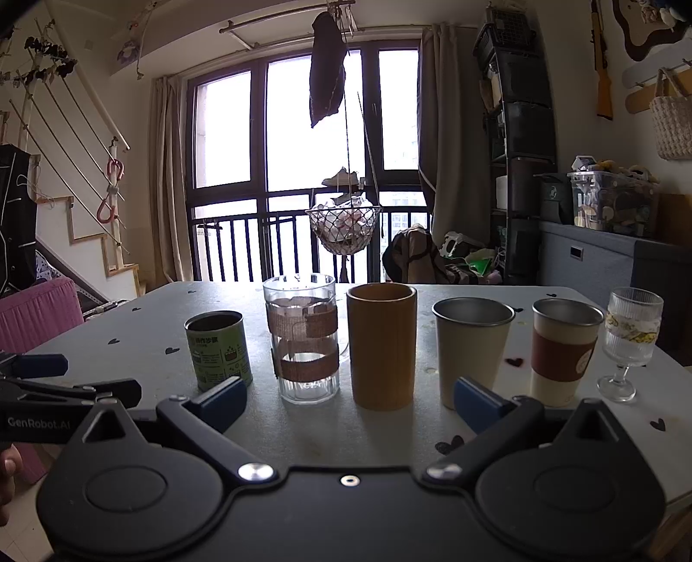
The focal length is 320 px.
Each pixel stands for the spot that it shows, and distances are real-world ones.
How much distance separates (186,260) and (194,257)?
4.72 inches

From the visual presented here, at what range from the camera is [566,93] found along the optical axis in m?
1.077

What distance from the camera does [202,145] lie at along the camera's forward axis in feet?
7.409

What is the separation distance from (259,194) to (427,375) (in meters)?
2.227

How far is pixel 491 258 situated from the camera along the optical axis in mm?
1673

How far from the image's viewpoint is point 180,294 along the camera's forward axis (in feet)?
2.570

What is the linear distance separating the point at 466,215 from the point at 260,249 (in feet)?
4.903

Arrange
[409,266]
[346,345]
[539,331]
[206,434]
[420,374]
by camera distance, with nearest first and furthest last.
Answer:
1. [206,434]
2. [539,331]
3. [420,374]
4. [346,345]
5. [409,266]

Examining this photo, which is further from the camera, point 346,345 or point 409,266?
point 409,266

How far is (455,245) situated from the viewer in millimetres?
1816

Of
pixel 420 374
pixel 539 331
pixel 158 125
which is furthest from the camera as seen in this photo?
pixel 158 125

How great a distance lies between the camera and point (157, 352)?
17.54 inches

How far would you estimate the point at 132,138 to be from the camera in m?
1.885

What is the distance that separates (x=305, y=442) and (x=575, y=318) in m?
0.300

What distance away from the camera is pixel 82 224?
1.236m

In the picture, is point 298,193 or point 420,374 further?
point 298,193

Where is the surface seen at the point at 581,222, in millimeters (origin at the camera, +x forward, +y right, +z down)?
(937, 831, -287)

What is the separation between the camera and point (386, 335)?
0.291 meters

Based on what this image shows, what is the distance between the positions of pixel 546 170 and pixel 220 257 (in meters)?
2.333

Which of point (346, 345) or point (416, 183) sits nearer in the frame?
point (346, 345)

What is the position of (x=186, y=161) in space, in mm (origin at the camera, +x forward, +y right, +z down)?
(2246, -1386, -1157)

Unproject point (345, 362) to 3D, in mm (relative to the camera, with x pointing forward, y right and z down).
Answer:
(420, -10, 81)

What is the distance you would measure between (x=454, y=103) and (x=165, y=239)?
91.14 inches
